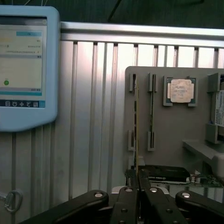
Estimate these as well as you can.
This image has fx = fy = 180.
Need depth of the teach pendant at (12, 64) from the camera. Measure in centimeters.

Roughly 34.6 cm

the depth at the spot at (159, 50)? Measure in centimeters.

Roughly 35.8 cm

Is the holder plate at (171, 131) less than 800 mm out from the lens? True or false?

True

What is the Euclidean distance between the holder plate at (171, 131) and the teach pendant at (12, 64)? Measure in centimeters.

Roughly 32.1 cm

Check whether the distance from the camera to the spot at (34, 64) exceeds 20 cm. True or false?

True

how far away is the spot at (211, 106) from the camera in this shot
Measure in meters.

Roughly 0.344 m

